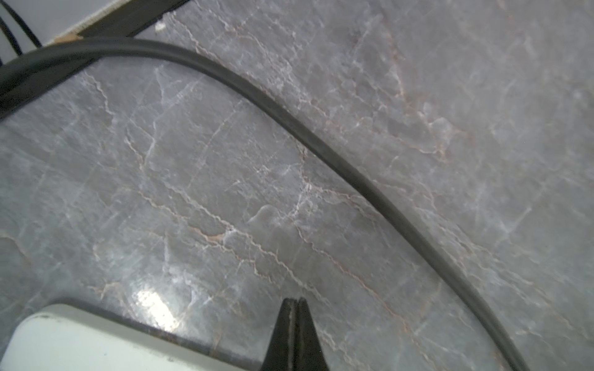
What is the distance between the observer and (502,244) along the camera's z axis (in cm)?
12.0

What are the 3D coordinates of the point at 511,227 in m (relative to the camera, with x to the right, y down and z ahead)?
(0.127, 0.022, 0.122)

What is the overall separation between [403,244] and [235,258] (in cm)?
8.9

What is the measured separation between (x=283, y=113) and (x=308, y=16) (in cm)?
5.5

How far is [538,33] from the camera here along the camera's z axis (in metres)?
0.131

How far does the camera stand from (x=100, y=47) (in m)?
0.097

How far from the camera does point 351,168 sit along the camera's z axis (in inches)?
4.28

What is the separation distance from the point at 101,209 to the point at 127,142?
0.031m

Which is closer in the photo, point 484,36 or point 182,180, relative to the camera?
point 182,180

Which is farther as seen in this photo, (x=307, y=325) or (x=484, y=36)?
(x=484, y=36)

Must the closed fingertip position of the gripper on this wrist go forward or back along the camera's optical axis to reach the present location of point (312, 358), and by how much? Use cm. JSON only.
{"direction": "back", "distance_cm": 3.5}

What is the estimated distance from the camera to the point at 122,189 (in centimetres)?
9.8

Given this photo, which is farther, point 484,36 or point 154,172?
point 484,36

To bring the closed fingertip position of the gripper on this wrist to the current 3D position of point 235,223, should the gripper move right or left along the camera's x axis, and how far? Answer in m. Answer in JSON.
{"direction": "left", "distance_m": 0.030}

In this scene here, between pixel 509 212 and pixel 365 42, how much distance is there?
125mm

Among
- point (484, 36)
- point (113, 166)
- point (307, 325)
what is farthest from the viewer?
point (484, 36)

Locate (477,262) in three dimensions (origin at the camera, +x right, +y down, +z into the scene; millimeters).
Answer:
(104, 40, 118)

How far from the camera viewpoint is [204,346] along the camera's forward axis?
98 mm

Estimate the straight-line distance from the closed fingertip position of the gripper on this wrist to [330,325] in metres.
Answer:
0.026

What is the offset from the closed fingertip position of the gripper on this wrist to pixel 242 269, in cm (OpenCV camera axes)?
(-2.6, -1.3, 0.7)

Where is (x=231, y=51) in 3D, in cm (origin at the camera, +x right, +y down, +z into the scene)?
(-3.3, -6.6, 10.7)

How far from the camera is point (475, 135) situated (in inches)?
4.80

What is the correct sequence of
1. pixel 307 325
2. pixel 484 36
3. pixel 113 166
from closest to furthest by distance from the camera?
pixel 307 325, pixel 113 166, pixel 484 36

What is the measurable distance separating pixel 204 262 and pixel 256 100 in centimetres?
7.8

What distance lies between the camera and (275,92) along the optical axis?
10.9 cm

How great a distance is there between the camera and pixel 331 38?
0.114 meters

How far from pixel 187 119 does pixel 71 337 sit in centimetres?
10.5
